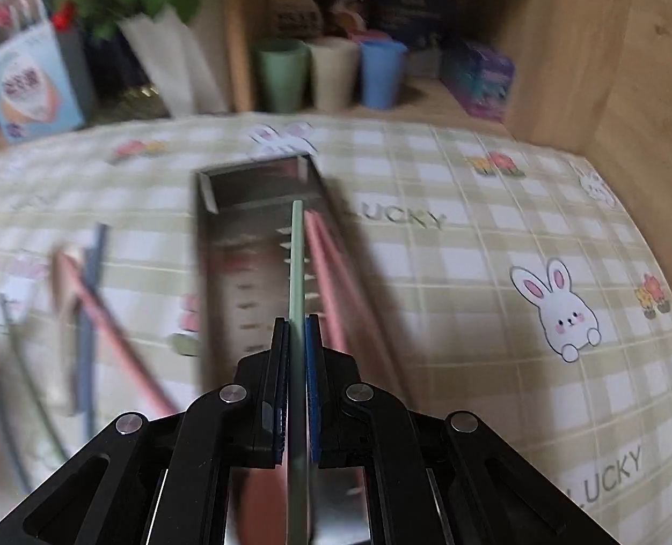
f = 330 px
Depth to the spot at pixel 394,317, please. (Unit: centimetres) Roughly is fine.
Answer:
It's 21 centimetres away.
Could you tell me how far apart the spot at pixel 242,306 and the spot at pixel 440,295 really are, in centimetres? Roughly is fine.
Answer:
Around 14 centimetres, point to point.
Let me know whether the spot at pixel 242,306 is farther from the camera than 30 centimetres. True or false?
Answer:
false
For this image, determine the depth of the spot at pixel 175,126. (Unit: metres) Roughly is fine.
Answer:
Roughly 0.37 metres.
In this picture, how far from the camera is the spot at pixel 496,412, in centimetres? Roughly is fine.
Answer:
Approximately 17 centimetres.
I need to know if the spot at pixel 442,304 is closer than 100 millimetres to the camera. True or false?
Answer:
false
